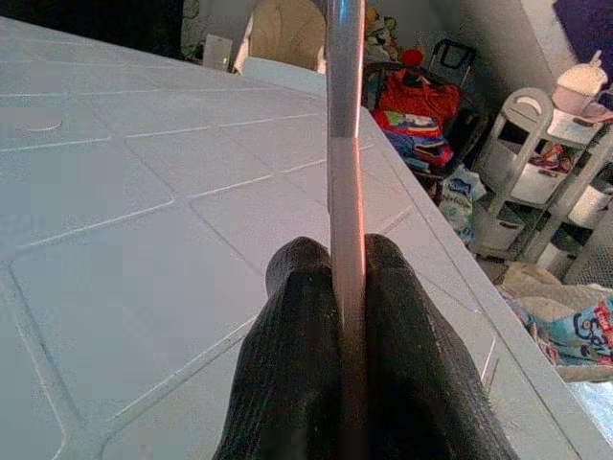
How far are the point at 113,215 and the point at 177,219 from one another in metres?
0.04

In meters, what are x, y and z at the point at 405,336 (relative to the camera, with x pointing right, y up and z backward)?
(0.016, -0.018, -0.063)

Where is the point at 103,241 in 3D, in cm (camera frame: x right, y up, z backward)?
(-10.9, -0.9, -20.9)

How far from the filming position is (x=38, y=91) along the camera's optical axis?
35.9 cm

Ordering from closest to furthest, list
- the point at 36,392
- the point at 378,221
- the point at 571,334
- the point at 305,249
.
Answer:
1. the point at 305,249
2. the point at 36,392
3. the point at 378,221
4. the point at 571,334

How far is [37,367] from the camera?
14.1 cm

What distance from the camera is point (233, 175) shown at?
0.32 meters

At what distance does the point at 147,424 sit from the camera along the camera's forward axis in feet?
0.44

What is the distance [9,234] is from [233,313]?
0.393 feet

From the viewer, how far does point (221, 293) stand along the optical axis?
0.652 feet

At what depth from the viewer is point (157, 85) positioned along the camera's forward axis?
0.47 m

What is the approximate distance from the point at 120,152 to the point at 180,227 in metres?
0.11

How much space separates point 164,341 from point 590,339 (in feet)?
4.83

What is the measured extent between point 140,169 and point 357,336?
0.845ft

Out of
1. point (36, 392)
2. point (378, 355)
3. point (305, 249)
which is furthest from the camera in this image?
point (36, 392)

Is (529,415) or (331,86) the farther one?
(529,415)

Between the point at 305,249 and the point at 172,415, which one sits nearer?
the point at 305,249

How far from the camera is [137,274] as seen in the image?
0.637 feet

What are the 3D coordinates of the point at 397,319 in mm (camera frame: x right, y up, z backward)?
(15, -16, -65)

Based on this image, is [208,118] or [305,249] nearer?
[305,249]

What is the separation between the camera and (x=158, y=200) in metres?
0.25

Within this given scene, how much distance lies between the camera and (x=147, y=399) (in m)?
0.14

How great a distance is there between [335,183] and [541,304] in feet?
4.75
